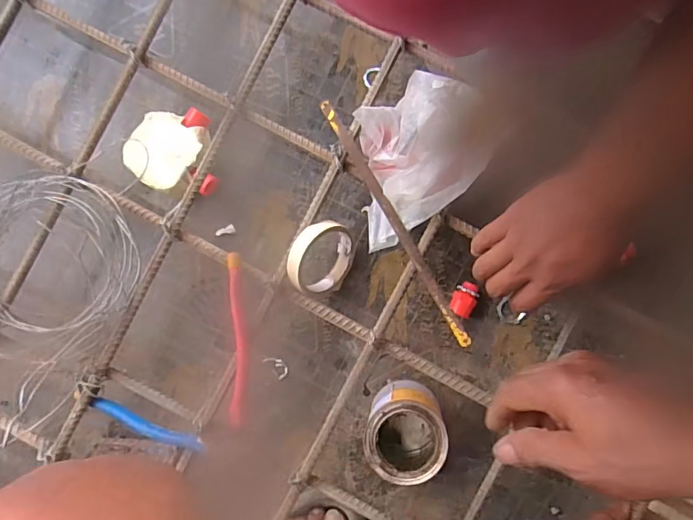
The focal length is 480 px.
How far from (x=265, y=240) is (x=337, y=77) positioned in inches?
8.80

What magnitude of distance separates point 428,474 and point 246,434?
0.233 meters

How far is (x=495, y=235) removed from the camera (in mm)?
438

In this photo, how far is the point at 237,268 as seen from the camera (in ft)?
1.772

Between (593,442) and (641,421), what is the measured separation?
0.028 meters

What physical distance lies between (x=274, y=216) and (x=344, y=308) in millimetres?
143

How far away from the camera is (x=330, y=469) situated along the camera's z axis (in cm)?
58.3

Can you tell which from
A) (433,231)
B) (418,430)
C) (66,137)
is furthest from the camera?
(66,137)

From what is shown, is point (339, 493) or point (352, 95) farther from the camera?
point (352, 95)

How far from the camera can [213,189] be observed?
1.968ft

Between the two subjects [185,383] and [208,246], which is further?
[185,383]

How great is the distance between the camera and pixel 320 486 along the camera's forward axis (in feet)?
1.738

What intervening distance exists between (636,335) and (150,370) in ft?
1.880

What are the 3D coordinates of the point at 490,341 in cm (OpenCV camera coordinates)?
(17.3, 9.8, 56.5)

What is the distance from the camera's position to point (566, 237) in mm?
388

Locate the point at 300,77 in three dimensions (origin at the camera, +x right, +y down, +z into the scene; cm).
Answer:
(-5.7, -22.9, 60.4)

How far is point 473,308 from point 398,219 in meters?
0.142

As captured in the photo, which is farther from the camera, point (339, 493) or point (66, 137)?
point (66, 137)

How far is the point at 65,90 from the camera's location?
2.116 ft

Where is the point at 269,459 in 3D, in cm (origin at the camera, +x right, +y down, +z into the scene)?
(-9.3, 24.3, 59.0)

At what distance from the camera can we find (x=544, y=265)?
1.326ft

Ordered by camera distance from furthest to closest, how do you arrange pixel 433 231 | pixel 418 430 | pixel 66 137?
pixel 66 137 → pixel 418 430 → pixel 433 231

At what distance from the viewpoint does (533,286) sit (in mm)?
416
